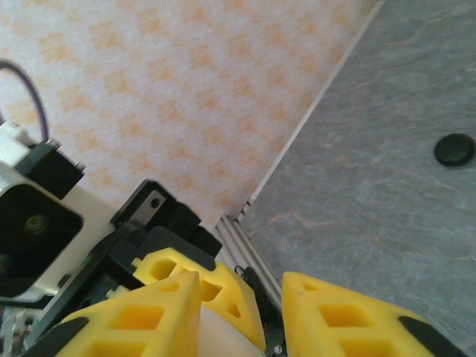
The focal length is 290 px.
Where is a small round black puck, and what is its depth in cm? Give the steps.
Position in the image: (455, 148)
Edges: (454, 134), (454, 166)
Span in the image = 166 - 134 = 32 px
Actual span ≈ 4.7 cm
Distance = focal length * actual span / span in the image = 290 * 4.7 / 32 = 42.6 cm
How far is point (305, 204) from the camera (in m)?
0.615
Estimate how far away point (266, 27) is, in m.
0.679
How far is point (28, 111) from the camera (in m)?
0.575
